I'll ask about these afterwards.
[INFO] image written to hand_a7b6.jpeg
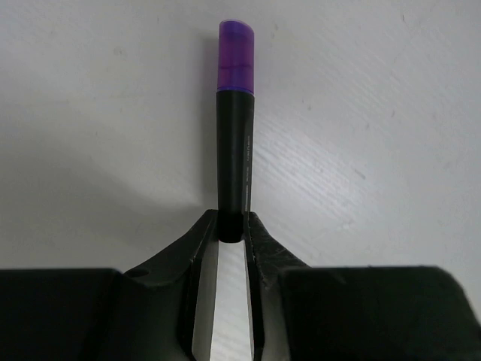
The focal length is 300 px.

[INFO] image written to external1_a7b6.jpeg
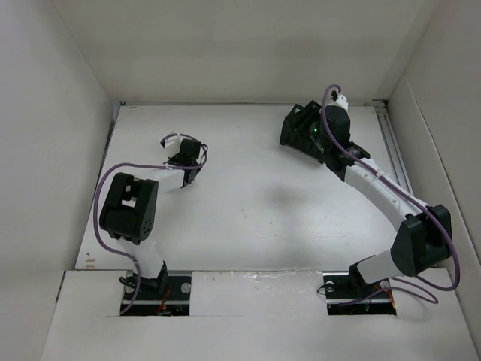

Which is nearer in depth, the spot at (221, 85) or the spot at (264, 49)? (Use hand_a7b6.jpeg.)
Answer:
the spot at (221, 85)
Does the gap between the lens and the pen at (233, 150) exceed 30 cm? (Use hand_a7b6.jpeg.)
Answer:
no
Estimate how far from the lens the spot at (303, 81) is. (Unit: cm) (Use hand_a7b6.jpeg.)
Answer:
roughly 16.6 cm
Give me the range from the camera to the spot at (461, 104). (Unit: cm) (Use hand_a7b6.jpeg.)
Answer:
roughly 19.2 cm
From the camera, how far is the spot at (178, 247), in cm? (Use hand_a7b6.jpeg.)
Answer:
roughly 9.5 cm
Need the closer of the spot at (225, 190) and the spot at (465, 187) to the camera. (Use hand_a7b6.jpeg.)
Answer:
the spot at (225, 190)
